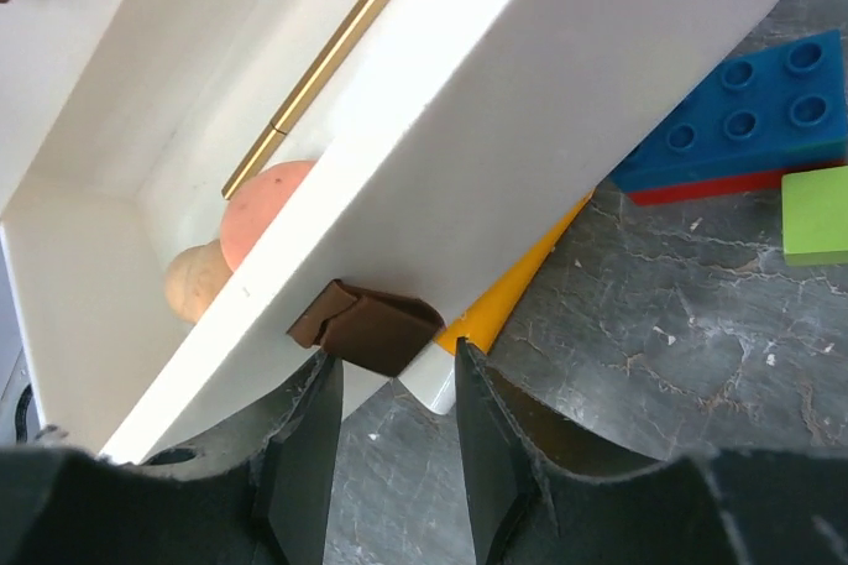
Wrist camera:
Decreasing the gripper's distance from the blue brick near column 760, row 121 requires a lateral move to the right.
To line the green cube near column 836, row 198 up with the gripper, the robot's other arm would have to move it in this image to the left.
